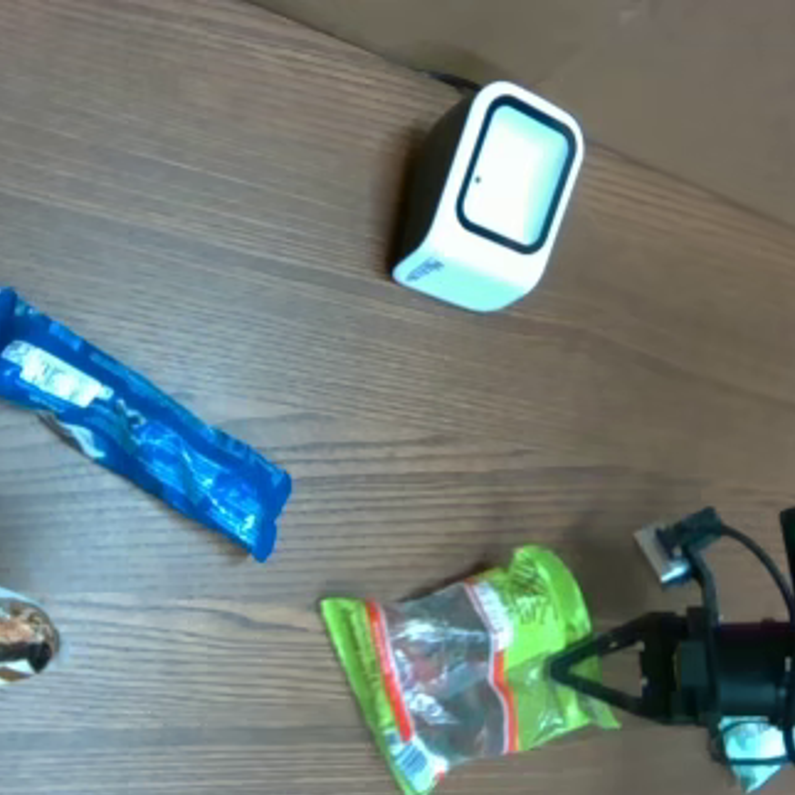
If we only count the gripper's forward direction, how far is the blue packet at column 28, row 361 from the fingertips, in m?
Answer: 0.307 metres
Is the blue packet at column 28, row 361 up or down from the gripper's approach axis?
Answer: down
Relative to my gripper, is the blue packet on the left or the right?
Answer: left
